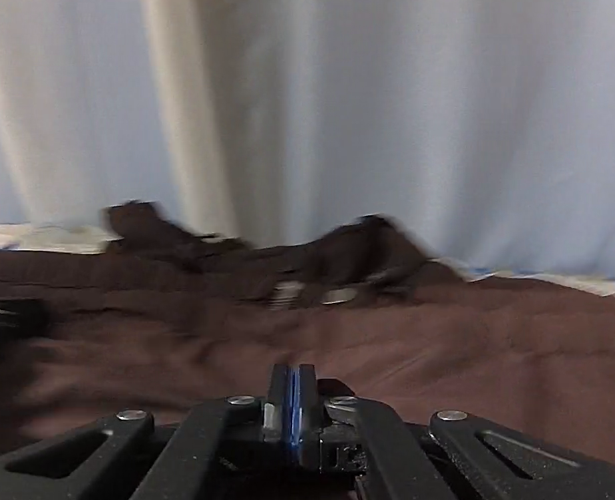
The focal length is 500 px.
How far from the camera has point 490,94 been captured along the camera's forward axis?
362 millimetres

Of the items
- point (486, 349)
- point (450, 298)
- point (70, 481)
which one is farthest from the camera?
point (450, 298)

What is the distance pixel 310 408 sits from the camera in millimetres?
103

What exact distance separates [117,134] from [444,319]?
14.36 inches

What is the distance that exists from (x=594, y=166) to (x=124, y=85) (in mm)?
419

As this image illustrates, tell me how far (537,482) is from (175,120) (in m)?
0.390

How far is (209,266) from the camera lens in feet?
0.916

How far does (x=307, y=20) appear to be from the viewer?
0.366 metres

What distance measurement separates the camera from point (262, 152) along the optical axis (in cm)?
43.7

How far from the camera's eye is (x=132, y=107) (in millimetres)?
428

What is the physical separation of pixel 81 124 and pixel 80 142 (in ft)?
0.063

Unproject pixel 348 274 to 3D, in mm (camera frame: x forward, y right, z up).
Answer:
(261, 22, -13)

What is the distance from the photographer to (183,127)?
0.397m

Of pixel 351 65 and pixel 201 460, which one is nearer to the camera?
pixel 201 460

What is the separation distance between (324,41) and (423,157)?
0.125 meters

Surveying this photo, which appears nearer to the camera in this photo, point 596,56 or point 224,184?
point 596,56

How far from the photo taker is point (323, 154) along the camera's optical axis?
0.426m

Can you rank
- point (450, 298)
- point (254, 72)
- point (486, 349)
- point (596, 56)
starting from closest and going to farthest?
point (486, 349)
point (450, 298)
point (596, 56)
point (254, 72)

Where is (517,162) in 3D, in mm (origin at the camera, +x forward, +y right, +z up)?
(384, 174, 74)

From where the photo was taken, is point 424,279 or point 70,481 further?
point 424,279

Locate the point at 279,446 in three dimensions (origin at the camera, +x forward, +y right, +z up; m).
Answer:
(0.091, -0.005, -0.038)

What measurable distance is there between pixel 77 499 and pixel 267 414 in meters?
0.049

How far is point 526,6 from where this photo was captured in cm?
31.7
